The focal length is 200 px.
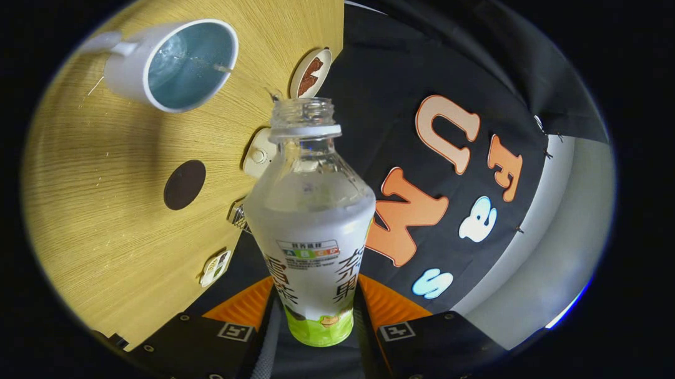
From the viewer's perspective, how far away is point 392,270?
77.4 cm

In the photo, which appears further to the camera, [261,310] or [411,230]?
[411,230]

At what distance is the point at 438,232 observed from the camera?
2.518ft

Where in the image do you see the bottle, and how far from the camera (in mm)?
(314, 238), 73 mm

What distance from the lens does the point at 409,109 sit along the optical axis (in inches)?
27.73

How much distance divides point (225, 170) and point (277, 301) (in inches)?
16.69

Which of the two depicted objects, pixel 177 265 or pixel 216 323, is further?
pixel 177 265

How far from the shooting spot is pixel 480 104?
70.6cm

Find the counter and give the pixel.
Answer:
[100,207]

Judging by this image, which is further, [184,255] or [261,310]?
[184,255]

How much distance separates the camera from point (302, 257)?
7.9 cm

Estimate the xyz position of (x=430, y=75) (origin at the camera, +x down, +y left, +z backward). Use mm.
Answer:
(-558, -415, -685)

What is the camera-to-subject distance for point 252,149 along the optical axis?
1.523 ft

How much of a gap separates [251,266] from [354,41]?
3.925 feet

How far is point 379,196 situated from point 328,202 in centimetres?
67.0

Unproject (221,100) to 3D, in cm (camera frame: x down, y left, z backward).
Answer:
(-17.4, 19.0, -27.3)

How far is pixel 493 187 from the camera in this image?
2.519 ft

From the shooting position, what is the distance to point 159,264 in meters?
0.29

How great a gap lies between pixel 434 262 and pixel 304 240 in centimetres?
91.4
